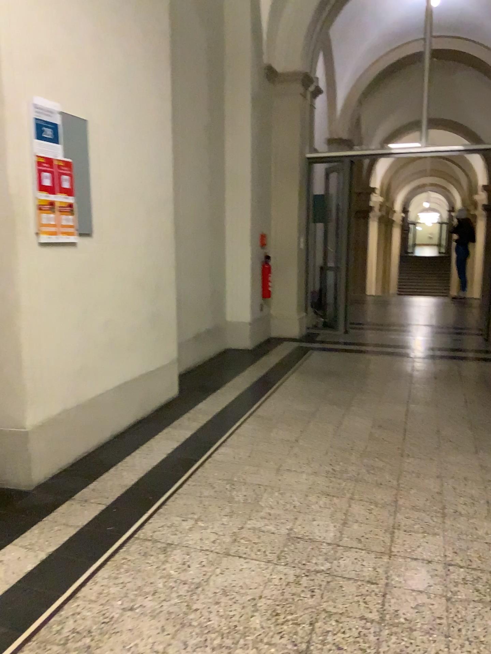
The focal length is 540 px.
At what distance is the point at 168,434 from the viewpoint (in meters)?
3.35

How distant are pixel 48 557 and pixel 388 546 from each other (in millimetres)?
1313

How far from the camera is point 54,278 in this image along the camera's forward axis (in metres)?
2.70

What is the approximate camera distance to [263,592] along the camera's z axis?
6.08ft

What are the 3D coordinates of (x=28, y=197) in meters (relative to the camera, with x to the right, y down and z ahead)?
(-1.01, -0.57, 2.51)

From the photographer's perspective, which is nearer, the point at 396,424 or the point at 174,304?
the point at 396,424

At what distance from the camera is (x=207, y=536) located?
2.20m

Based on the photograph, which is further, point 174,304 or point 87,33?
point 174,304

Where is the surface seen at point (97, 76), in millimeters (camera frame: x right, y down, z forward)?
(-811, -1340, 2971)

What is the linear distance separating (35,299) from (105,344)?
664 mm

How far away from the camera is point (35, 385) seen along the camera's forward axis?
2.65 meters

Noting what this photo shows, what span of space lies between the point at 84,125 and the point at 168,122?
3.55ft

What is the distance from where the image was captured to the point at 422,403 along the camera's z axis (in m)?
3.94

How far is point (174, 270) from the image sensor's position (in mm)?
4000

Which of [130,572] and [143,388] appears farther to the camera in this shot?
[143,388]

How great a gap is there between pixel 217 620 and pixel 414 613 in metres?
0.64

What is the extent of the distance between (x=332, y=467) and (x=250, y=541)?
841 millimetres

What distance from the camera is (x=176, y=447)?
3160 mm

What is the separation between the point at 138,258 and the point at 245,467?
152 centimetres

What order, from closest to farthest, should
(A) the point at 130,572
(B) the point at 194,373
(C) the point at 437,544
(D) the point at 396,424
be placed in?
(A) the point at 130,572, (C) the point at 437,544, (D) the point at 396,424, (B) the point at 194,373

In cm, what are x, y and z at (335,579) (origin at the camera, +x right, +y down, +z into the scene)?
(32, 93, 192)

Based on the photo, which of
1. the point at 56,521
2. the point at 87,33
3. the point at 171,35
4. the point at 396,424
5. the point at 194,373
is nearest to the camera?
the point at 56,521

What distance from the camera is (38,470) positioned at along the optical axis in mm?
2686
